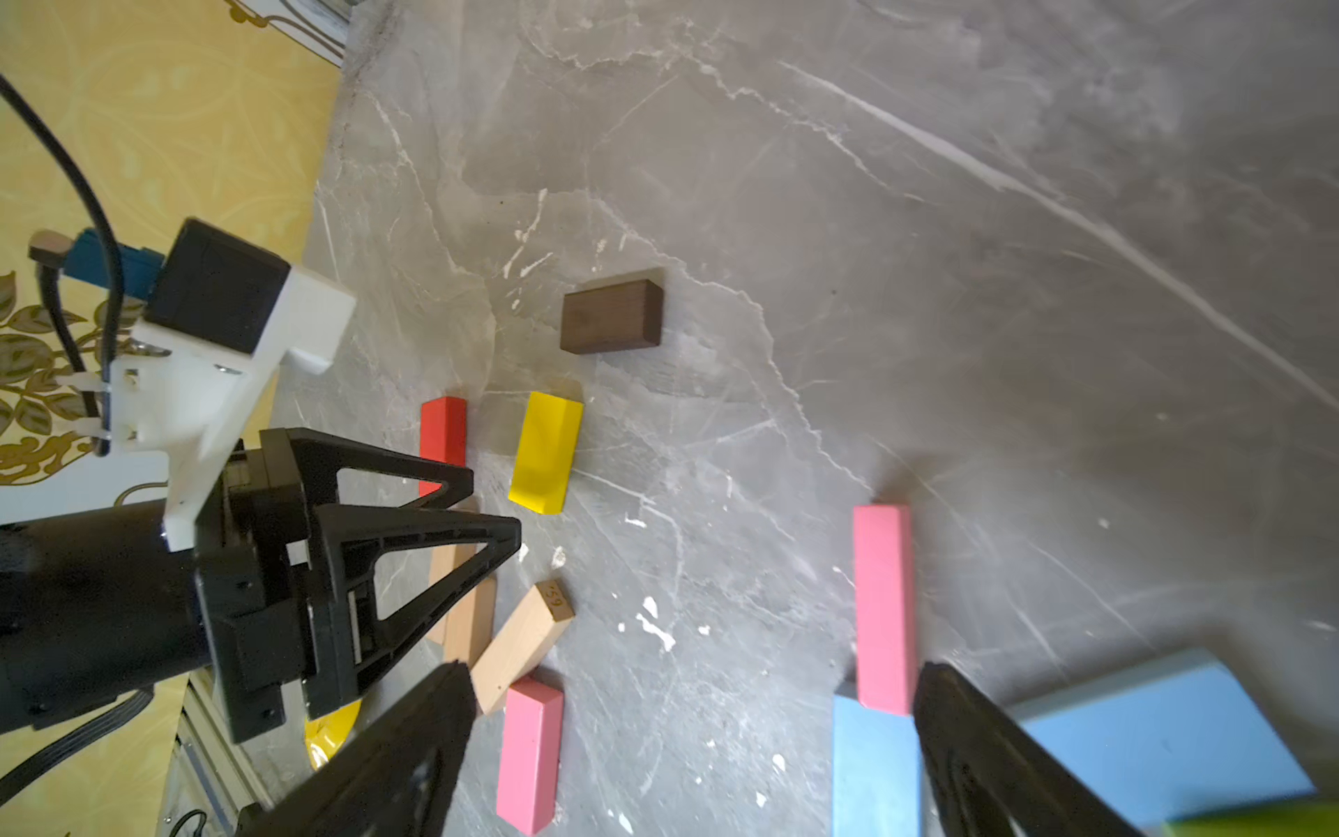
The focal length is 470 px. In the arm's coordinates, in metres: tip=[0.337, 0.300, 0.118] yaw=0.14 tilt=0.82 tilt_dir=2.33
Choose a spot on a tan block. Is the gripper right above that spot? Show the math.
Tan block: at (522, 644)
Spot straight below the gripper: (830, 603)
Error right in the image ≈ -0.159 m
Error up in the image ≈ -0.034 m
Image right, in the arm's axes = (cos(yaw), sin(yaw)) = (cos(0.14), sin(0.14)) = (0.990, 0.140)
Image up, in the arm's axes = (-sin(yaw), cos(yaw)) = (-0.140, 0.990)
Move = error right × image right + error up × image up = -0.159 × (0.990, 0.140) + (-0.034) × (-0.140, 0.990) = (-0.153, -0.056) m
Target = tip + move = (0.337, 0.300) + (-0.153, -0.056) = (0.184, 0.244) m
Length of the move = √((-0.153)² + (-0.056)²) = 0.163 m
Lined up (within 0.02 m)? 0.163 ≥ 0.02, so no
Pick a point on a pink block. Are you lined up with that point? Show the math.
Pink block: at (880, 607)
Spot straight below the gripper: (830, 603)
Error right in the image ≈ 0.024 m
Error up in the image ≈ 0.005 m
Image right, in the arm's axes = (cos(yaw), sin(yaw)) = (cos(0.14), sin(0.14)) = (0.990, 0.140)
Image up, in the arm's axes = (-sin(yaw), cos(yaw)) = (-0.140, 0.990)
Move = error right × image right + error up × image up = 0.024 × (0.990, 0.140) + 0.005 × (-0.140, 0.990) = (0.023, 0.008) m
Target = tip + move = (0.337, 0.300) + (0.023, 0.008) = (0.360, 0.308) m
Length of the move = √(0.023² + 0.008²) = 0.024 m
Lined up (within 0.02 m)? 0.024 ≥ 0.02, so no
